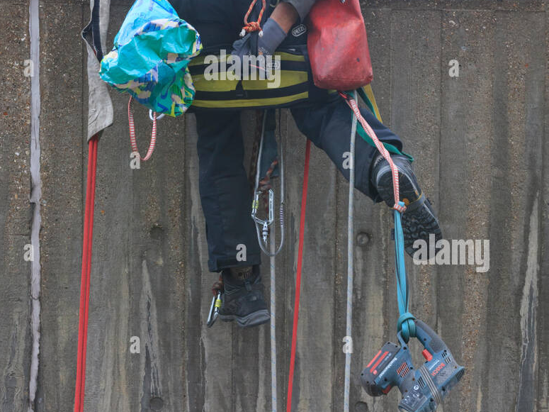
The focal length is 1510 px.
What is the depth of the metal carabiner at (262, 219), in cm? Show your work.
Edge pixels: (264, 189), (264, 252)
True span ≈ 27.4 cm
Apparent span = 252 - 189 = 63 px
Distance from the camera = focal length × true span / apparent span = 1510 × 27.4 / 63 = 656.7 cm
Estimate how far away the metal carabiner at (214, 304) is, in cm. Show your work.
Edge pixels: (219, 282), (211, 326)
True span ≈ 20.2 cm
Apparent span = √((219 - 211)² + (326 - 282)²) = 45 px
Distance from the camera = focal length × true span / apparent span = 1510 × 20.2 / 45 = 677.8 cm
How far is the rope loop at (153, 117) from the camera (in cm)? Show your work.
Edge pixels: (130, 96), (134, 168)
True span ≈ 28.9 cm
Apparent span = √((134 - 130)² + (168 - 96)²) = 72 px
Distance from the camera = focal length × true span / apparent span = 1510 × 28.9 / 72 = 606.1 cm
